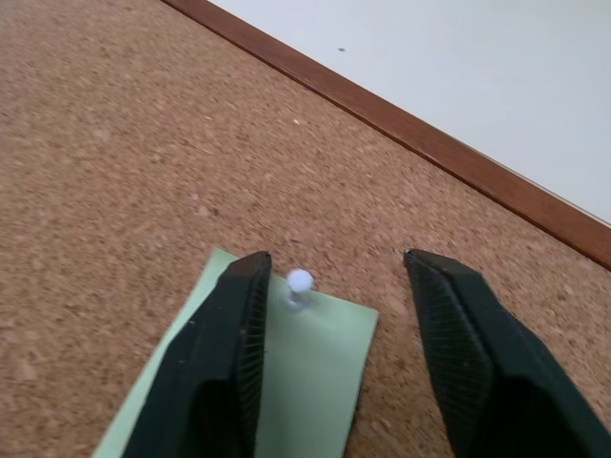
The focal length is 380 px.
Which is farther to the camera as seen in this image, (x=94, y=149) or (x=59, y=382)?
(x=94, y=149)

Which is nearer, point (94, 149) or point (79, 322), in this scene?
point (79, 322)

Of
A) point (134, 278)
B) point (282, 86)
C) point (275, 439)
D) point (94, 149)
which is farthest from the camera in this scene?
point (282, 86)

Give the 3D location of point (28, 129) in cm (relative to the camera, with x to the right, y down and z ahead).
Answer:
(-9.9, -3.7, 13.6)

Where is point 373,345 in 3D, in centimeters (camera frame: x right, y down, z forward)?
(2.0, 3.1, 10.1)

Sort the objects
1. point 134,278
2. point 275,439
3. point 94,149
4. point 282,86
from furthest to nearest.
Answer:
point 282,86, point 94,149, point 134,278, point 275,439

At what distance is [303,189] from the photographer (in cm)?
13.2

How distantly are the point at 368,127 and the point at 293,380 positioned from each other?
107 mm

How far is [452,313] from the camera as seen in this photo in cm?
8.2

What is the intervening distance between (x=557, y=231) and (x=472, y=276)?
6.8 cm

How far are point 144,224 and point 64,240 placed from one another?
2.3 cm

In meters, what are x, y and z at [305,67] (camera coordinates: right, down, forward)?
(0.003, -0.076, 0.175)

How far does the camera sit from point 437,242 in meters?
0.12

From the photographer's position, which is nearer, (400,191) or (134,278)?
(134,278)

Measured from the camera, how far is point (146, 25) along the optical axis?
0.19 metres

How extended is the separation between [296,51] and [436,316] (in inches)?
5.70

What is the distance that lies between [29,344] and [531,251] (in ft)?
0.50

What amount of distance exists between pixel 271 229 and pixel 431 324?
5.5 cm

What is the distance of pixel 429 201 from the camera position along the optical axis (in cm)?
13.5

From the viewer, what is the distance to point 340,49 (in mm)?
216

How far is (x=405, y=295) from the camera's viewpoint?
0.11 metres

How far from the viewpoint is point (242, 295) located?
84mm

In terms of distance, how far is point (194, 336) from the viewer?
0.07 meters
